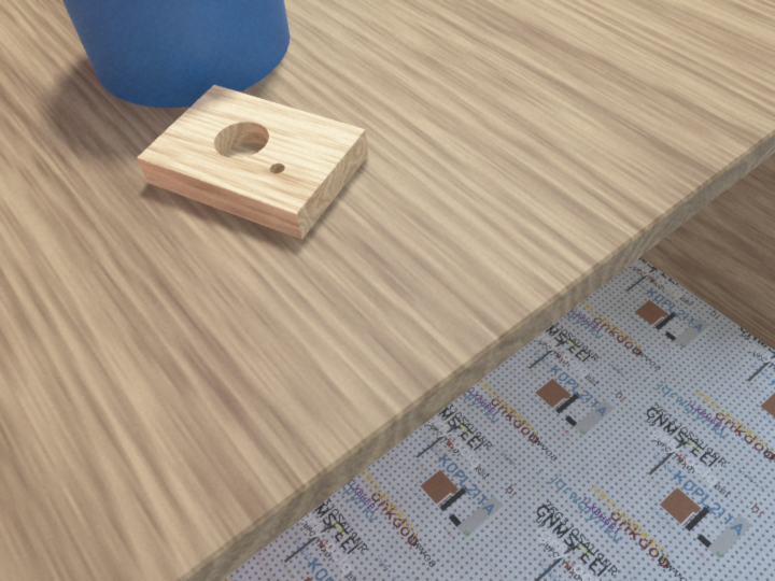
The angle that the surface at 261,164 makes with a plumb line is 90 degrees.
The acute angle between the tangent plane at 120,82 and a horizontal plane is 89 degrees.
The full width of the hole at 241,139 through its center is 4 centimetres.
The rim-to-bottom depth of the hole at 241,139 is 2 centimetres.
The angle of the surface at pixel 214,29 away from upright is 0 degrees.
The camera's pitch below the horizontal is 52 degrees.
